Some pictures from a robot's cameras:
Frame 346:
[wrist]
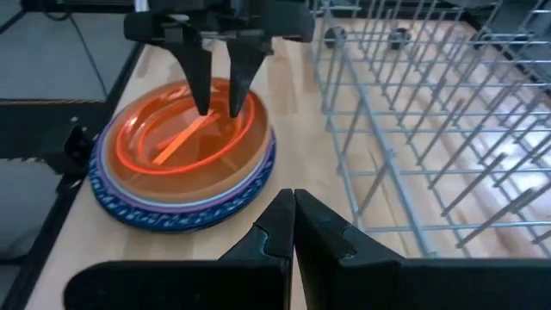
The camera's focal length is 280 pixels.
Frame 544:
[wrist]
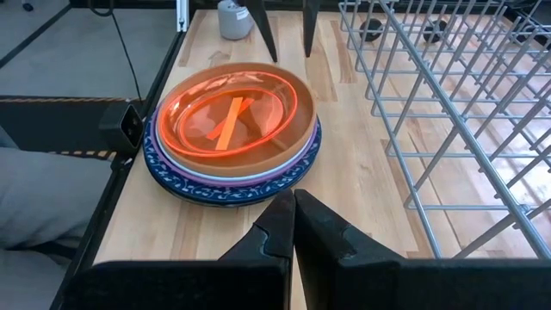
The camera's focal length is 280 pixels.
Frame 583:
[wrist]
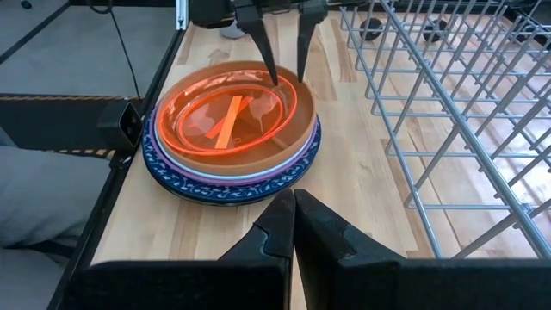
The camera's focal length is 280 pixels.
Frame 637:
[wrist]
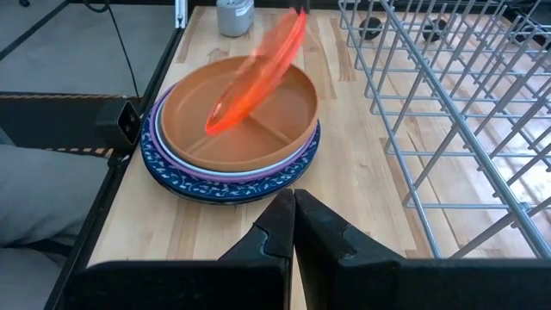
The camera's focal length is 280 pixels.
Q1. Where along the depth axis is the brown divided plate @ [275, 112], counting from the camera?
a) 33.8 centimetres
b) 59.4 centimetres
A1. a

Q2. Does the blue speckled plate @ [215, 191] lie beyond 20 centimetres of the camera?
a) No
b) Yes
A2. b

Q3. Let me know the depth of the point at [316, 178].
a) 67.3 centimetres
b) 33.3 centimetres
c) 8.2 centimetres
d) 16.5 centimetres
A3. b

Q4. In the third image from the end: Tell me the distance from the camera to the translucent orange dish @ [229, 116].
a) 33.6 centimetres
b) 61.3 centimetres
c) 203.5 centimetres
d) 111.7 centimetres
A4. a

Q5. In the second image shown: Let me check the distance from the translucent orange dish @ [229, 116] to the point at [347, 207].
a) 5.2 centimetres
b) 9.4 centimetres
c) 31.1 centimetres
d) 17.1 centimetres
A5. d

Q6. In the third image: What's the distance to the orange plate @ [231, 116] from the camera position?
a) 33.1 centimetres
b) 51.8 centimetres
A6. a

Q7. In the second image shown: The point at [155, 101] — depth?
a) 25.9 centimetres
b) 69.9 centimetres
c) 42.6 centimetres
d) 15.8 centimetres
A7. c

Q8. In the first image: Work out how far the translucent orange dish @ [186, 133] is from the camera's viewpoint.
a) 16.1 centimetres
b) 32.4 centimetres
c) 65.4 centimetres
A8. b

